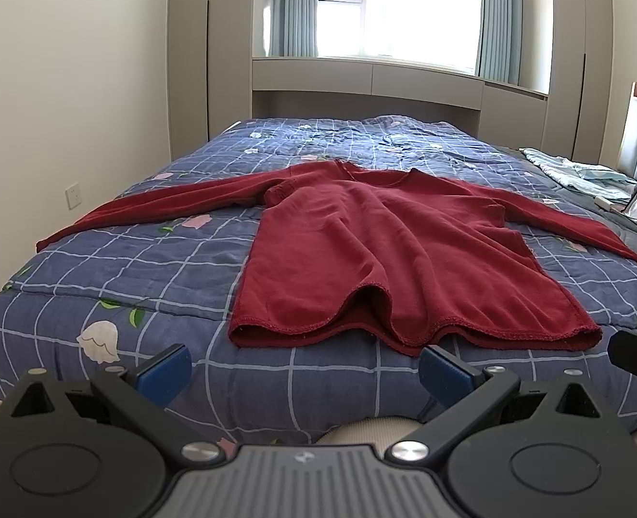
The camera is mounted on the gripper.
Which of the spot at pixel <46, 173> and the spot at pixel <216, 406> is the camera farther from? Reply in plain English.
The spot at pixel <46, 173> is the farther one.
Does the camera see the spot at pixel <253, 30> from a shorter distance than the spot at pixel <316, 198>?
No.
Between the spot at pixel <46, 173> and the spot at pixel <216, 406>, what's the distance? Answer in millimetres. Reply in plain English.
About 1312mm.
